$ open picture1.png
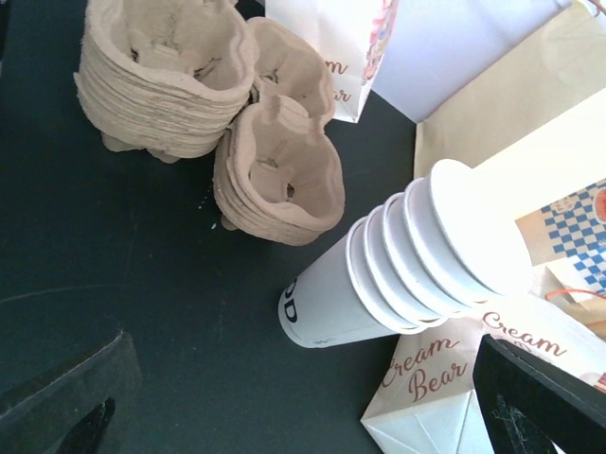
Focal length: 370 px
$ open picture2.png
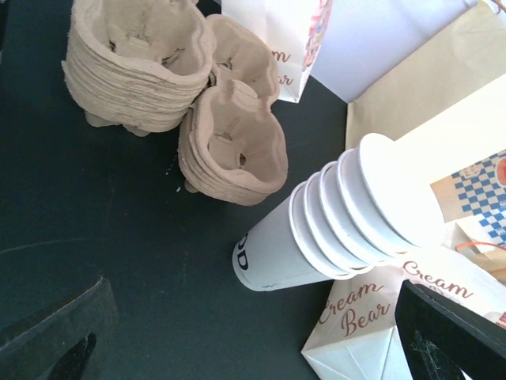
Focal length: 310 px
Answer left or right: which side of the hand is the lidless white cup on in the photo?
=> right
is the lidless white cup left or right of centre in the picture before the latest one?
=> right
